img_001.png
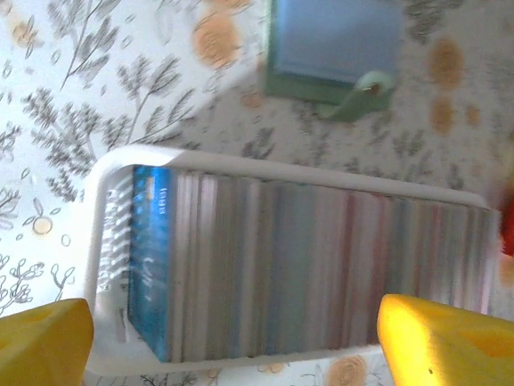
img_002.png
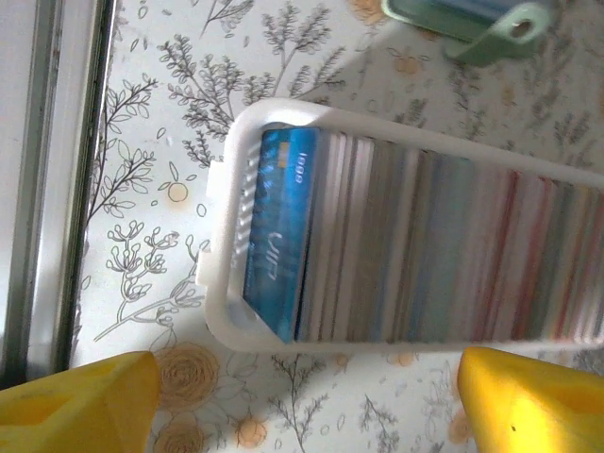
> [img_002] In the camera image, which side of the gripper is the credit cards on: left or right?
right
